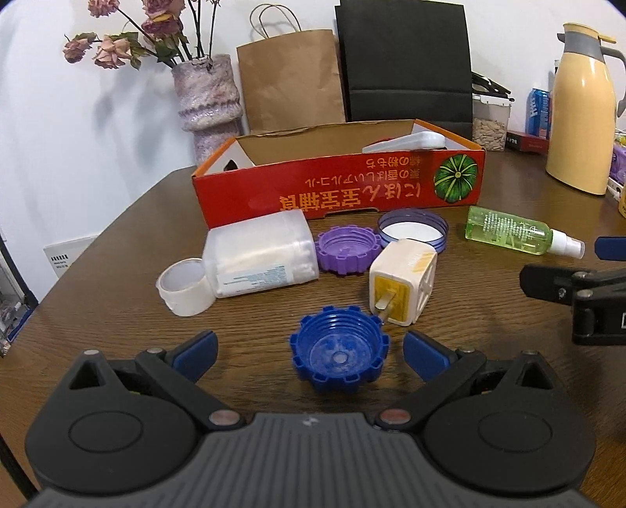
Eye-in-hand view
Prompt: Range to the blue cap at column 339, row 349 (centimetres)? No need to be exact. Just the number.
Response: 14

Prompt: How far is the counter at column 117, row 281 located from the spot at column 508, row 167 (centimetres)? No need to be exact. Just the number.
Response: 62

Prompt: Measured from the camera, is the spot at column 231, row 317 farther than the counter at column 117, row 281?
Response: no

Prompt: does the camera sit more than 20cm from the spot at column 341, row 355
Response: no

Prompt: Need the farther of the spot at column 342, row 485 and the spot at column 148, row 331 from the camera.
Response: spot at column 148, row 331

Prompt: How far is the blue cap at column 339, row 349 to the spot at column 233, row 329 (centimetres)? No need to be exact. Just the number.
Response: 9

